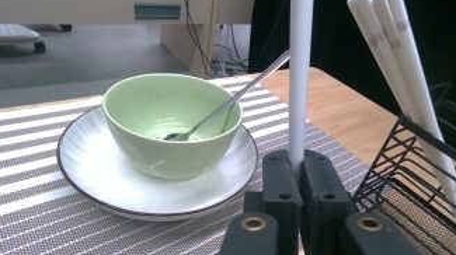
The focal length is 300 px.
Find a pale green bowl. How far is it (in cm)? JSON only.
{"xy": [156, 104], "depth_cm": 31.4}
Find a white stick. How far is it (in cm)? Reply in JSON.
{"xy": [300, 100], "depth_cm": 9.6}
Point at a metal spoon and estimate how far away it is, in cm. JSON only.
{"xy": [279, 62], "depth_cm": 30.2}
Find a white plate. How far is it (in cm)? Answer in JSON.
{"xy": [143, 196], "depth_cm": 26.8}
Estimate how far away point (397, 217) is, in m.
0.323
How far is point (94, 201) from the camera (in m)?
0.224
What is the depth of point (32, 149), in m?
0.291
